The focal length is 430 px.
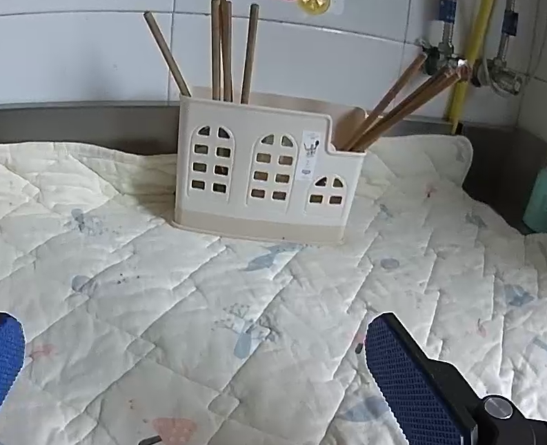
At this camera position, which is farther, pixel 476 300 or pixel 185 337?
pixel 476 300

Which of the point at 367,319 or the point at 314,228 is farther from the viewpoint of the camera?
the point at 314,228

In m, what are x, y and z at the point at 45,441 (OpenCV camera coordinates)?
(-0.128, 0.134, 0.202)

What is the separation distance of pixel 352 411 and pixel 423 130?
1.558ft

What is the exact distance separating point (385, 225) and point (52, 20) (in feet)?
1.53

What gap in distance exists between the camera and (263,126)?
0.40 m

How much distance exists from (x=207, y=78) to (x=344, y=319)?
1.051ft

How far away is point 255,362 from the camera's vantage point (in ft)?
0.99

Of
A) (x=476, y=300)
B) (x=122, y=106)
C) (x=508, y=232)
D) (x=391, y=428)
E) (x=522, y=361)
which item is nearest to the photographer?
(x=391, y=428)

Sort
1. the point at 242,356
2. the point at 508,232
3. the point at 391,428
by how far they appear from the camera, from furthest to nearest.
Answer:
the point at 508,232, the point at 242,356, the point at 391,428

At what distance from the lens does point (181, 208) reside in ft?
1.45

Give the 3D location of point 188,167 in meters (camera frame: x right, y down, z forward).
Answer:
(-0.085, -0.056, 0.421)

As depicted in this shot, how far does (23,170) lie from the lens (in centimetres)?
41.7

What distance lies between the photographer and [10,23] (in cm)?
36.8

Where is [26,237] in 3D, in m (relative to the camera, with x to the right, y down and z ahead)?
(-0.246, 0.018, 0.376)

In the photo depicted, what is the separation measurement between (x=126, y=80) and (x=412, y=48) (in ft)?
1.34

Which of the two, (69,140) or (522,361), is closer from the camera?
(522,361)

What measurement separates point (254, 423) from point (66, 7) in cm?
44.5

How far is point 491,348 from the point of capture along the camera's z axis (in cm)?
34.3

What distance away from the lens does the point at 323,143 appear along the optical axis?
1.359 feet

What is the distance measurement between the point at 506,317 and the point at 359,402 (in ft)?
0.69

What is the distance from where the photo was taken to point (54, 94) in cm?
43.0

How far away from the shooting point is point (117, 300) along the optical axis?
0.33 meters
